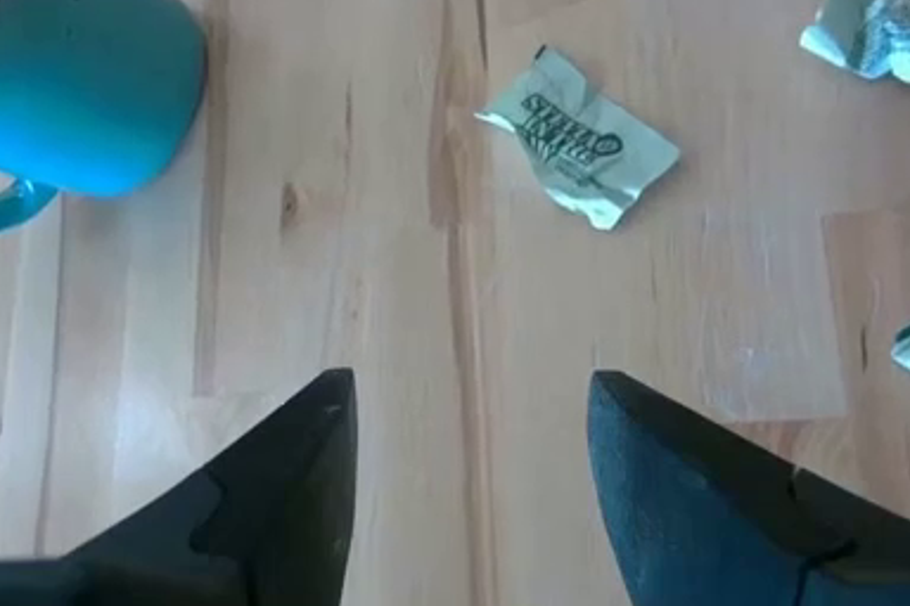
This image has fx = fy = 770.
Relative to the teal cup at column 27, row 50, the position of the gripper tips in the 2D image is lower.
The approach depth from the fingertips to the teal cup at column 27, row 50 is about 17.1 cm.
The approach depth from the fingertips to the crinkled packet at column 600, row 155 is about 11.8 cm.
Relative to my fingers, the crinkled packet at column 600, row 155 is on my right.
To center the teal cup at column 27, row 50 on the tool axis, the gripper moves 13.9 cm to the left and 3.7 cm up.
